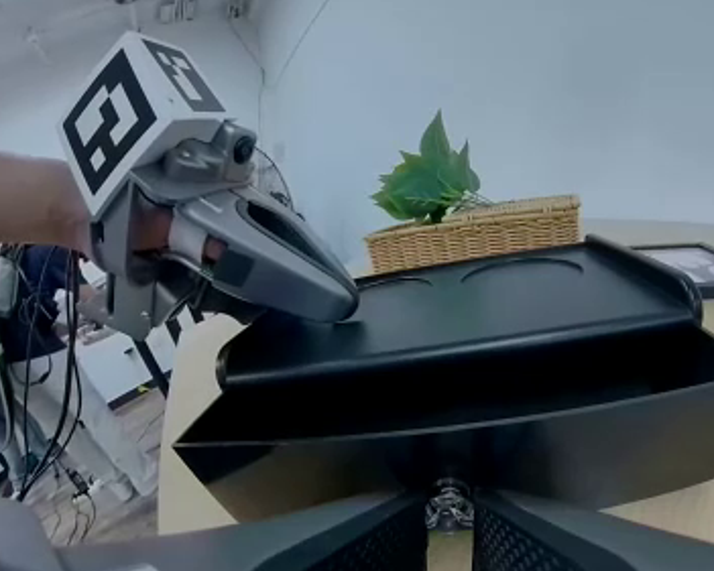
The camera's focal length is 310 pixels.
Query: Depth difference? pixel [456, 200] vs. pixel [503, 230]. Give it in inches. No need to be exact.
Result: 4 inches
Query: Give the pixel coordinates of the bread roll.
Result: can't see any bread roll
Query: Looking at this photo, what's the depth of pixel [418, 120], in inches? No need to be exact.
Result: 48 inches
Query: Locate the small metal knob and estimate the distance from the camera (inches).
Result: [448, 502], 3 inches
